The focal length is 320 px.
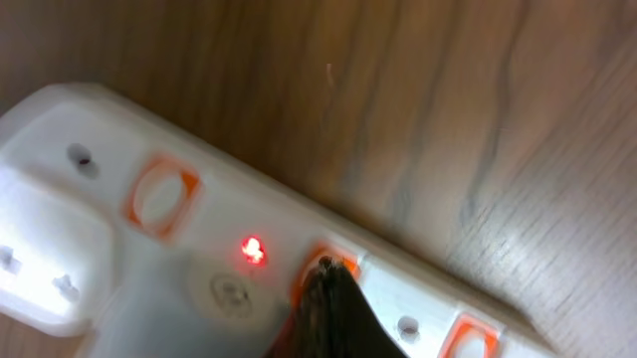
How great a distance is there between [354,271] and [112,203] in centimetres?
7.2

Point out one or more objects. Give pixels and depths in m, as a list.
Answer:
- socket (120,208): 0.089 m
- white charger block (40,248): 0.090 m
- red lamp (252,250): 0.094 m

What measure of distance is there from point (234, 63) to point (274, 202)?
0.04 meters

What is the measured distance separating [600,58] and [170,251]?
137mm

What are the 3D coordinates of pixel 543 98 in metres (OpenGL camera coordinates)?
(0.070, 0.024, -0.098)

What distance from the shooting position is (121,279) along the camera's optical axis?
0.09 meters

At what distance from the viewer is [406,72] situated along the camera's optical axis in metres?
0.10

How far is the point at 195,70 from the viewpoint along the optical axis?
10.1cm

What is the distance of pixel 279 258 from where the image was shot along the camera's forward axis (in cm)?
9.6

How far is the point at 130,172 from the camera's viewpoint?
0.09 meters

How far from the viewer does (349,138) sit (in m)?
0.10

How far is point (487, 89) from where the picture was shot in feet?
0.32

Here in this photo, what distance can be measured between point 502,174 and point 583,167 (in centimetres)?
2.5

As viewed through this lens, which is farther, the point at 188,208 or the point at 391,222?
the point at 391,222

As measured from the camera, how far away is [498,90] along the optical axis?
3.85 inches

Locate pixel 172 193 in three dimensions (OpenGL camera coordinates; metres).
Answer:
(-0.040, -0.004, -0.090)
